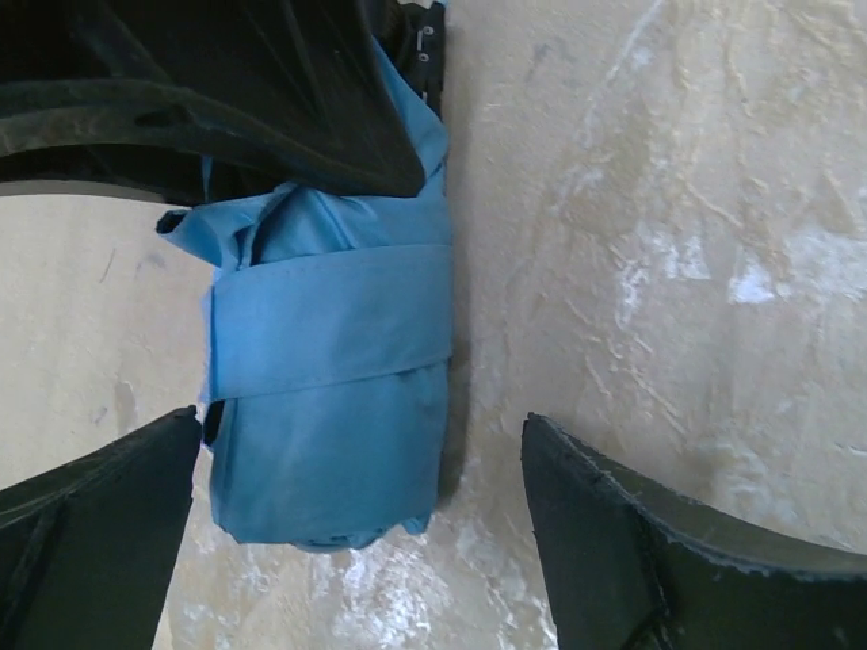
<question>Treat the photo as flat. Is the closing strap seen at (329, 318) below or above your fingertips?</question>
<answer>Above</answer>
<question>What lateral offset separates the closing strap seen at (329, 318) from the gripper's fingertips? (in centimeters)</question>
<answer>Left: 0.7 centimeters</answer>
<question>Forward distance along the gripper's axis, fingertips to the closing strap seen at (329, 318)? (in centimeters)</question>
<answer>1.4 centimeters</answer>
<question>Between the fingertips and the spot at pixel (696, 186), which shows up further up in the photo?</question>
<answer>The spot at pixel (696, 186)</answer>
